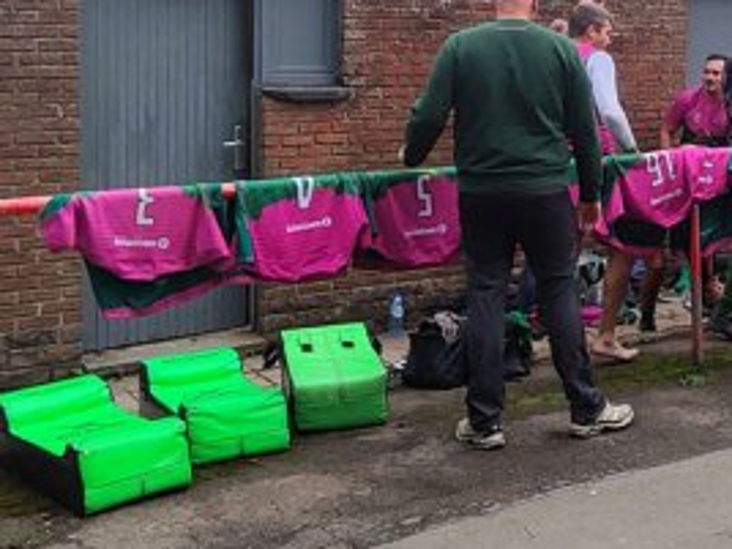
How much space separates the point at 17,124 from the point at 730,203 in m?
3.78

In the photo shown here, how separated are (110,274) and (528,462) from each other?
1.78 meters

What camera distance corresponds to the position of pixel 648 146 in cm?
1099

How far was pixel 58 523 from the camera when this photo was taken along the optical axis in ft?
17.0

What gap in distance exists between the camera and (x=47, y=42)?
7946mm

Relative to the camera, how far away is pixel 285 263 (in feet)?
19.9

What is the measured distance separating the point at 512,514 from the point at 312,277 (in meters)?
1.49

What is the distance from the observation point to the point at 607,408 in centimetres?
621

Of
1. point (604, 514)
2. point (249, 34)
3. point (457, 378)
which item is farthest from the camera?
point (249, 34)

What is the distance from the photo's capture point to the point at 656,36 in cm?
1090

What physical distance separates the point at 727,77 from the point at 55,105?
3981 mm

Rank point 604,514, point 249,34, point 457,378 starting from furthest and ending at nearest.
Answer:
point 249,34
point 457,378
point 604,514

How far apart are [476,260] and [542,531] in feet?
4.23

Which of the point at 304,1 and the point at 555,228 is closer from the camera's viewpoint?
the point at 555,228

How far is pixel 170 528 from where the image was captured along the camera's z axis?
5.09m

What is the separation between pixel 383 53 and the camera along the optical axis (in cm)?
931

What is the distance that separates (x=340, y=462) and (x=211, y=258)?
3.15ft

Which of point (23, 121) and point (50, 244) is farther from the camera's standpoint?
point (23, 121)

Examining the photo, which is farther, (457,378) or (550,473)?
(457,378)

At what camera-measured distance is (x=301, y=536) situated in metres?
5.00

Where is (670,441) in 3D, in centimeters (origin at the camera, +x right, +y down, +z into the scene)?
(127, 69, 606)

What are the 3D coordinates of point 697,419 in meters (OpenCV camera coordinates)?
(1.46, 0.64, 6.40)

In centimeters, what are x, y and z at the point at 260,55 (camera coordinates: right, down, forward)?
(-63, -131, 882)
